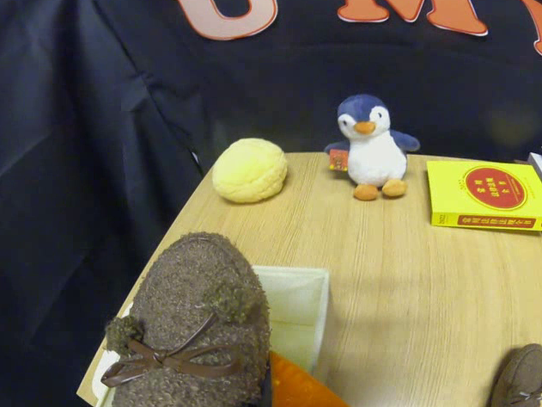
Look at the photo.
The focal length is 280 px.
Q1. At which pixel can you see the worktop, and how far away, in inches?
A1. 425,315, 13.1in

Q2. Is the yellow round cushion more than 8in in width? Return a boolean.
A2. false

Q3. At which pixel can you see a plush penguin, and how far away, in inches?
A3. 371,147, 18.3in

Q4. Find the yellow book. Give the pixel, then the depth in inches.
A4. 490,196, 14.5in

